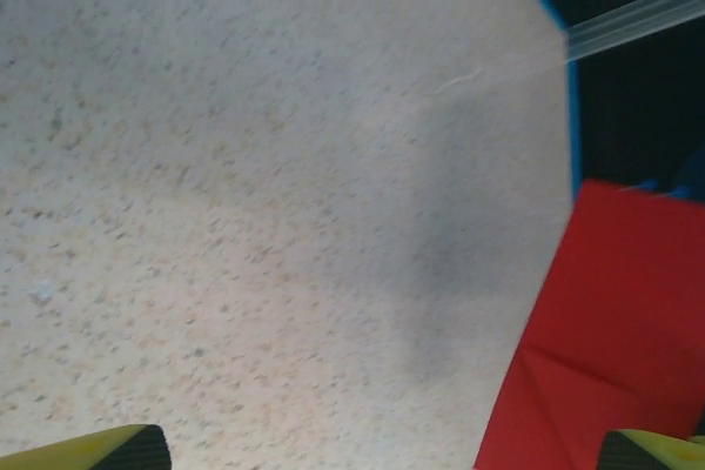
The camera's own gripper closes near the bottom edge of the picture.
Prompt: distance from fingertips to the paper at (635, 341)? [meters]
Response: 0.192

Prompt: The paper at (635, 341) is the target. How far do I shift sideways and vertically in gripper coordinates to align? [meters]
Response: right: 0.129; down: 0.060

